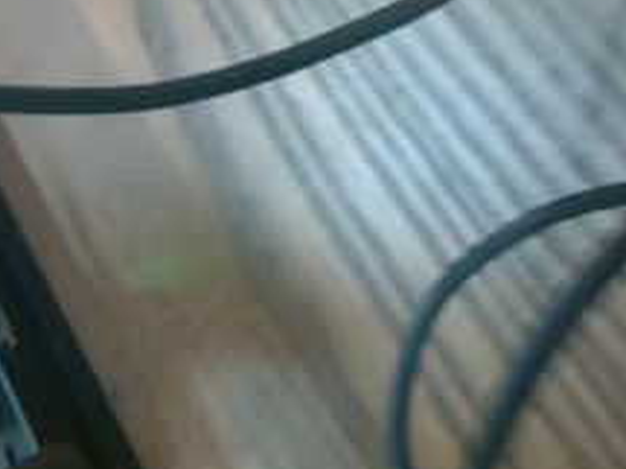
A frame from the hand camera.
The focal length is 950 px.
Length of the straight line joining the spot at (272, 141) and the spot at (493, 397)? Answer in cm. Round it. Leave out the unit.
9
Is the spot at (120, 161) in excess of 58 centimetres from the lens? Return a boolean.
false
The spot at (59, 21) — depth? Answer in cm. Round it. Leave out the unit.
31
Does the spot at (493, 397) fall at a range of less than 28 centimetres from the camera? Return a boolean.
true
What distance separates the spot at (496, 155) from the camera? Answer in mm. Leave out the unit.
187
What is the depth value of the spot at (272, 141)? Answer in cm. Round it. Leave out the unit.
24
